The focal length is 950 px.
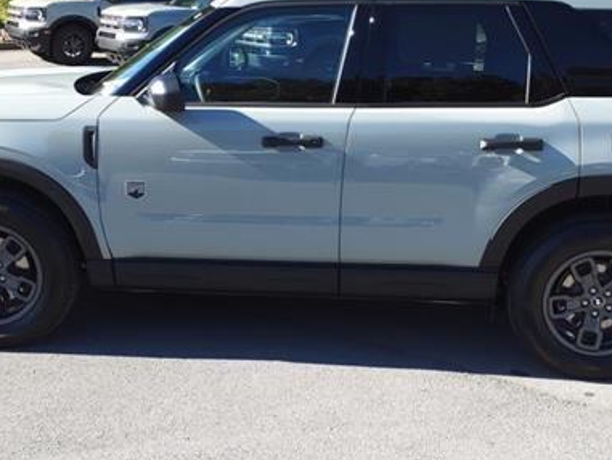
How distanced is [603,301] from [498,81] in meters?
1.14

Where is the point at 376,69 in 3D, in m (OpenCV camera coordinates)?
(0.33, -0.75, 4.46)

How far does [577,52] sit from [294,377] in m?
2.00

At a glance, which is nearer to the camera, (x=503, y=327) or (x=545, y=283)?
(x=545, y=283)

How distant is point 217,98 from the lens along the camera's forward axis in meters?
4.52

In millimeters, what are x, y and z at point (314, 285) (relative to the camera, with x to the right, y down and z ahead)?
(38, 265, 4587)

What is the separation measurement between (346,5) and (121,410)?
6.94 feet

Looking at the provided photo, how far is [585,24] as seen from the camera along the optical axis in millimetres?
4404

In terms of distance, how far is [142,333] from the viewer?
501 cm

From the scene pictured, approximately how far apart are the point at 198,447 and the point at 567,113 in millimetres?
2204

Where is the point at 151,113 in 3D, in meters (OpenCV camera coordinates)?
(-0.73, -0.55, 4.49)

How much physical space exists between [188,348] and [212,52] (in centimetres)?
148

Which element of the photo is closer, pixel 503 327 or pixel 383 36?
pixel 383 36

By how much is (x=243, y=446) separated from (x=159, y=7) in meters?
12.9

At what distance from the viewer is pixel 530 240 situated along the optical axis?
4.53m

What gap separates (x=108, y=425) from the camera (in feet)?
13.1

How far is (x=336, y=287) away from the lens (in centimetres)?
458

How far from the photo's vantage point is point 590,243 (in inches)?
173

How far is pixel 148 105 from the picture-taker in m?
4.50

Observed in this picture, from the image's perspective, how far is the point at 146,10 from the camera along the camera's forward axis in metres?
15.4
